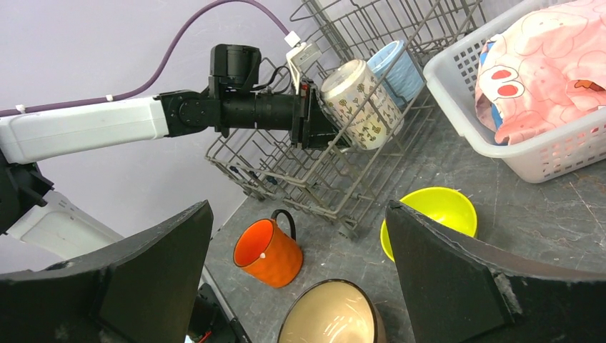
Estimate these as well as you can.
In the camera view, which horizontal direction from the gripper is the lime-green bowl near (438, 201) in? right
Straight-line check: does the orange mug near (268, 254) lie more than 500 mm from the fingertips? (Y/N) N
When the orange mug near (268, 254) is moved to the lime-green bowl near (438, 201), is the motion up or down in the image? up
